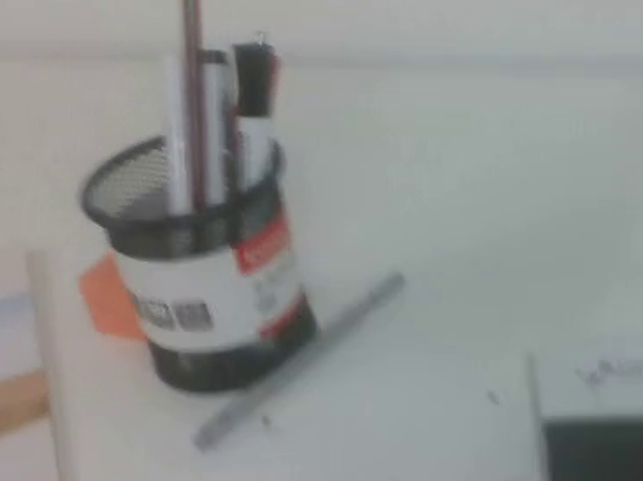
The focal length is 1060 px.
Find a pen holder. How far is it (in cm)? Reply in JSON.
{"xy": [206, 295], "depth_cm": 48.3}
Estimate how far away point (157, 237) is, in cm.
46.3
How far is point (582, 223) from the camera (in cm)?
59.8
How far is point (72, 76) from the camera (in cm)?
91.1
